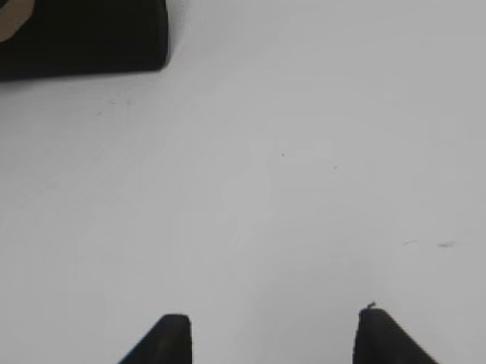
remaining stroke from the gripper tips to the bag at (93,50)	0.304 m.
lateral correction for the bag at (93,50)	Left.
